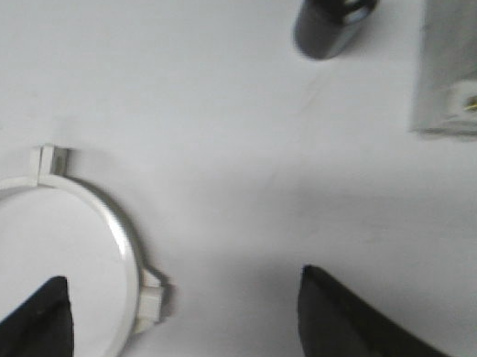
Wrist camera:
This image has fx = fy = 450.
Projected onto the approach axis, the distance from the fingertips to the black cylinder comes to 10.6 centimetres.
The alignment correction needed for the black cylinder in the tool frame is 6.2 centimetres right and 7.5 centimetres up.
